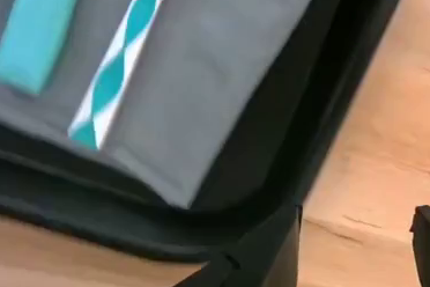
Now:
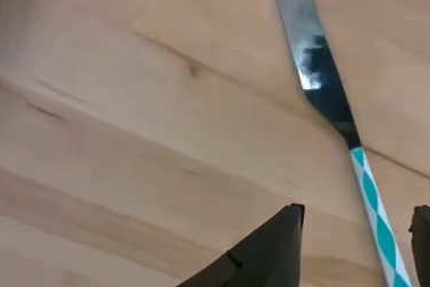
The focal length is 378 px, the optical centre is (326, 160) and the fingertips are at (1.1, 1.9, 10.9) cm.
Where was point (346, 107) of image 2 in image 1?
out of view
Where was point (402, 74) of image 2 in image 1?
out of view
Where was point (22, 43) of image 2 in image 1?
[333, 189]
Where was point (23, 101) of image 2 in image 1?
[329, 231]
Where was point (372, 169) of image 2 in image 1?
out of view
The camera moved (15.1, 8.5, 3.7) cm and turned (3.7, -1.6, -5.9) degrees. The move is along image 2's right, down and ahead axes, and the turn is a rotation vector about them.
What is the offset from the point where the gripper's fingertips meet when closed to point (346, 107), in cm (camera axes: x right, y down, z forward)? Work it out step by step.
In image 1: out of view, so can't triangulate
Depth by eye ≈ 18.6 cm
Right of the camera = (x - centre x) * depth / focal length = (346 - 326) * 18.6 / 378 = 1.0 cm
Down from the camera = (y - centre y) * depth / focal length = (107 - 160) * 18.6 / 378 = -2.6 cm
From the fingertips = (right, down, depth) - fingertips = (1.0, -2.6, 18.6) - (1.1, 1.9, 10.9) = (-0.1, -4.5, 7.7) cm
Between the fingers? no
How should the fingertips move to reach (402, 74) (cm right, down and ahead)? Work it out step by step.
In image 1: out of view, so can't triangulate
Depth by eye ≈ 18.4 cm
Right of the camera = (x - centre x) * depth / focal length = (402 - 326) * 18.4 / 378 = 3.7 cm
Down from the camera = (y - centre y) * depth / focal length = (74 - 160) * 18.4 / 378 = -4.2 cm
From the fingertips = (right, down, depth) - fingertips = (3.7, -4.2, 18.4) - (1.1, 1.9, 10.9) = (2.6, -6.1, 7.5) cm
Between the fingers? no
